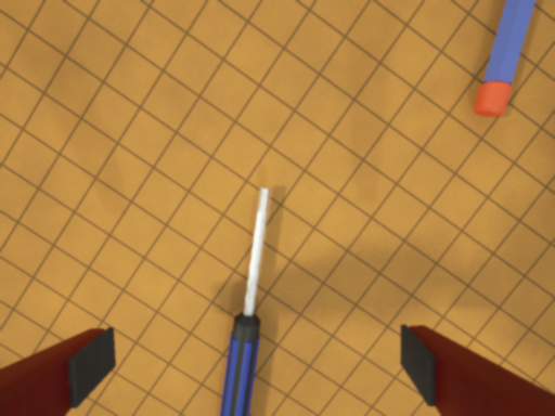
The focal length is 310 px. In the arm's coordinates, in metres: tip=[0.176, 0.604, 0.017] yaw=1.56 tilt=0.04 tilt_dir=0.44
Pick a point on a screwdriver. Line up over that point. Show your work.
Screwdriver: pixel (245, 329)
Where the gripper would land: (261, 299)
Error right in the image ≈ -0.007 m
Error up in the image ≈ -0.007 m
Image right, in the arm's axes = (cos(yaw), sin(yaw)) = (cos(1.56), sin(1.56)) = (0.011, 1.000)
Image up, in the arm's axes = (-sin(yaw), cos(yaw)) = (-1.000, 0.011)
Move = error right × image right + error up × image up = -0.007 × (0.011, 1.000) + (-0.007) × (-1.000, 0.011) = (0.007, -0.007) m
New position = tip + move = (0.176, 0.604) + (0.007, -0.007) = (0.183, 0.597) m
Distance to move = √(0.007² + (-0.007)²) = 0.010 m
Already lined up (within 0.02 m)? 0.010 < 0.02, so yes
